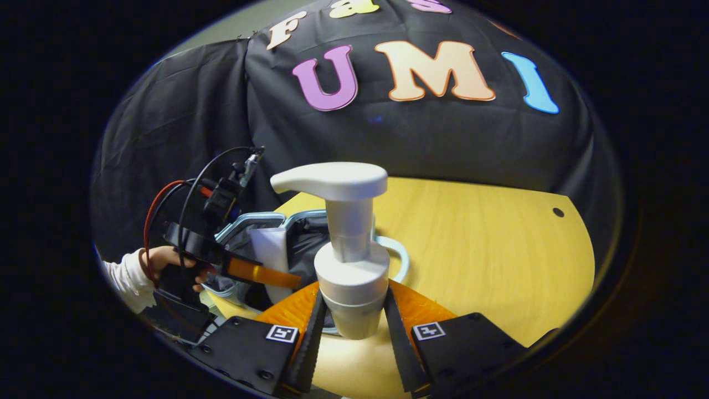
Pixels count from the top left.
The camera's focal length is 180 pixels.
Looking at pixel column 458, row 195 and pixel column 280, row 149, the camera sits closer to pixel column 458, row 195.
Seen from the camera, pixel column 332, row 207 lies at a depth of eight centimetres.
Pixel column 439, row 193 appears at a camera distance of fifty-eight centimetres.
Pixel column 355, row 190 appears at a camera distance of seven centimetres.
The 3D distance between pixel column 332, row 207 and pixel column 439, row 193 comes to sixty centimetres.
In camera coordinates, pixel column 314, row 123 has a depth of sixty-nine centimetres.
